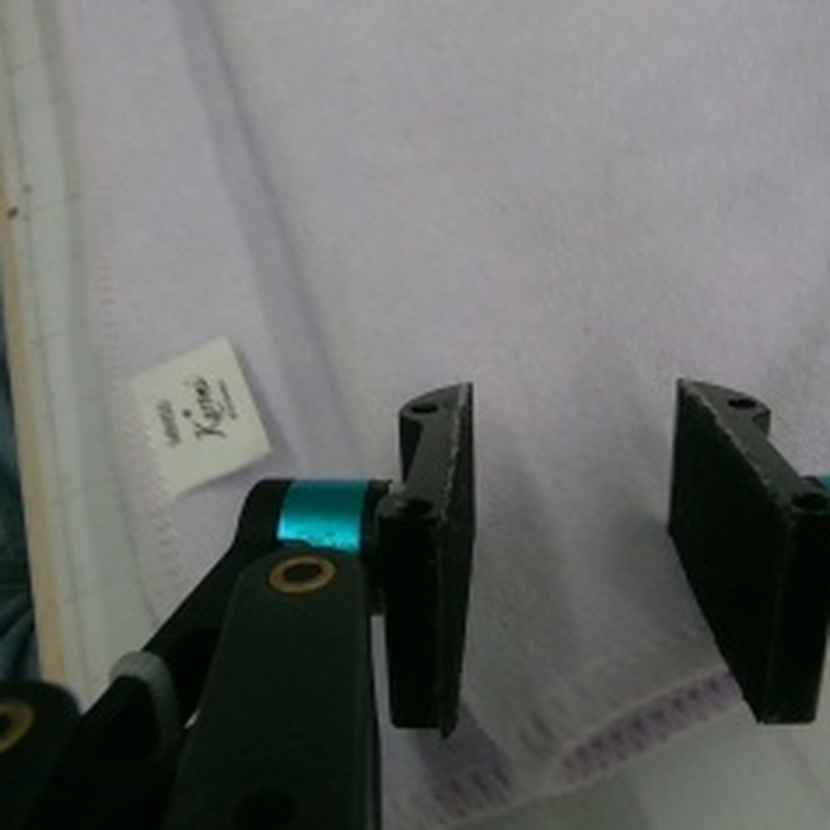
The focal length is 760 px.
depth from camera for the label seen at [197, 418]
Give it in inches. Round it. 6
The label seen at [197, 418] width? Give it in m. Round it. 0.02
